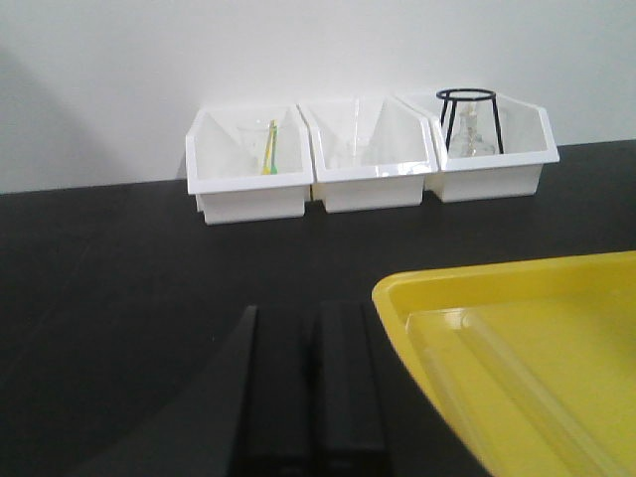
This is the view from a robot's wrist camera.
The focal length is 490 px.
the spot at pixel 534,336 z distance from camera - 40 centimeters
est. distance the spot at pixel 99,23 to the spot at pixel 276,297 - 51 centimeters
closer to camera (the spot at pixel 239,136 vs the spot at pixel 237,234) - The spot at pixel 237,234
